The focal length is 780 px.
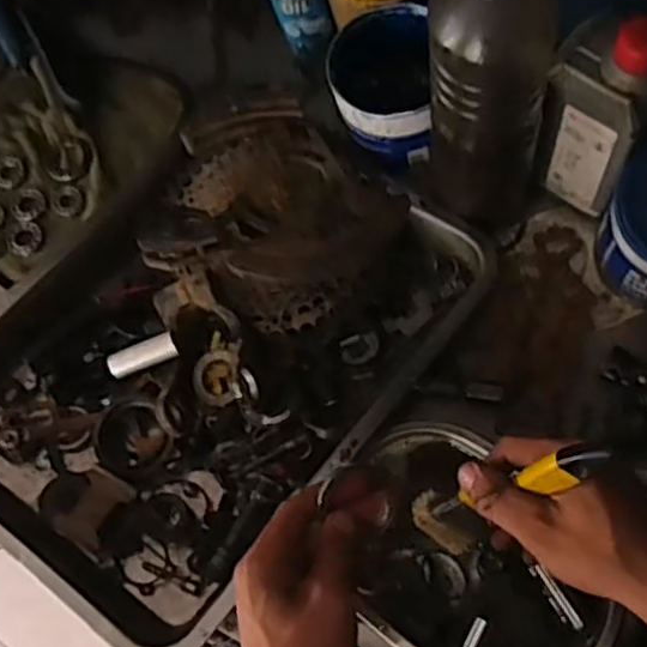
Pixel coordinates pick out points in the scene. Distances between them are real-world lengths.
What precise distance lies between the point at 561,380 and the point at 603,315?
0.07m

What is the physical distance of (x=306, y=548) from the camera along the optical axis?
0.45 metres

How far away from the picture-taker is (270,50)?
0.75 meters

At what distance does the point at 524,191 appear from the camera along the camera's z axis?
0.63 m

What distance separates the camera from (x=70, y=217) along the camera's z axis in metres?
0.71

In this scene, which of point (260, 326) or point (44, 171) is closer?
point (260, 326)

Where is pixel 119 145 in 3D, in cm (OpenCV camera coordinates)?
(-17.6, -15.2, 73.1)

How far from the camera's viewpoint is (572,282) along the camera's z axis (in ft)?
2.05

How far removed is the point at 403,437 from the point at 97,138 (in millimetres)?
388

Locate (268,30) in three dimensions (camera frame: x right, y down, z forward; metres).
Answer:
(-0.046, -0.262, 0.756)

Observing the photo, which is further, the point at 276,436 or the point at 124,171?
the point at 124,171

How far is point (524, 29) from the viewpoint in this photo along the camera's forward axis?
45.5 centimetres

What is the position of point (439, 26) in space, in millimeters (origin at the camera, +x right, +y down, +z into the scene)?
(67, -165, 458)

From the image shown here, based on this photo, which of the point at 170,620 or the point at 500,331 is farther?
the point at 500,331

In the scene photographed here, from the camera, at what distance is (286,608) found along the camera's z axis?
410 millimetres

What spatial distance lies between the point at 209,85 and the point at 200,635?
486mm

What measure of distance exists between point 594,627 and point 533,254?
11.68 inches

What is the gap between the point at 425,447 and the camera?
22.75 inches

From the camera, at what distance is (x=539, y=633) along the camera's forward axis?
0.51 m

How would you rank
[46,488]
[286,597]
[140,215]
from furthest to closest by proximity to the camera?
[140,215], [46,488], [286,597]

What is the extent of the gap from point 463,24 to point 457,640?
0.39 metres

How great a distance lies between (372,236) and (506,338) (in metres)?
0.13

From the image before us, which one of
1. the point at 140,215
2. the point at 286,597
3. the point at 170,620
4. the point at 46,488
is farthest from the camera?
the point at 140,215
